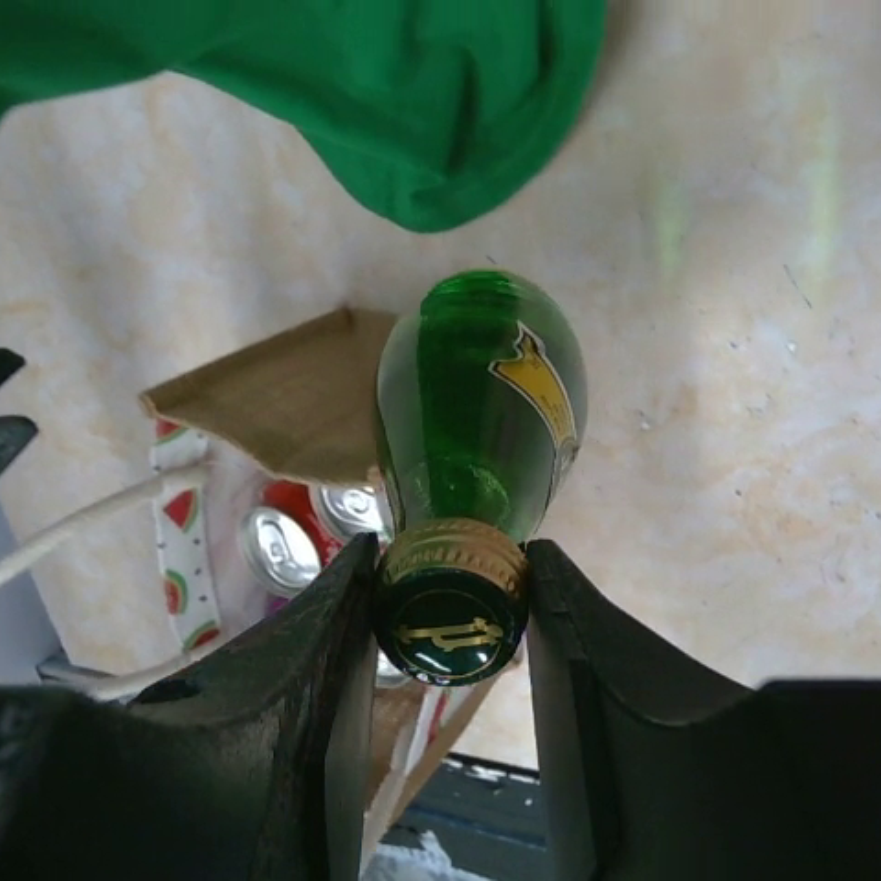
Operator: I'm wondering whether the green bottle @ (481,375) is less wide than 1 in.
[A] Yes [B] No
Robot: B
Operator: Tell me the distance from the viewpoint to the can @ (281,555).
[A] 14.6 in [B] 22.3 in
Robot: A
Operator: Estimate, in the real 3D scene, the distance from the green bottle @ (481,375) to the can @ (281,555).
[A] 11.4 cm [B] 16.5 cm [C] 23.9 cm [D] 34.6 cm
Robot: C
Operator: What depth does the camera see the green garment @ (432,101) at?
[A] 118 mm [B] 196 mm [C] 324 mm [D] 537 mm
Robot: C
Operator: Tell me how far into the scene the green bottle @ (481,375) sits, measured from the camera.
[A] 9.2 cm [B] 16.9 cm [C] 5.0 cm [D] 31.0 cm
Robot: B
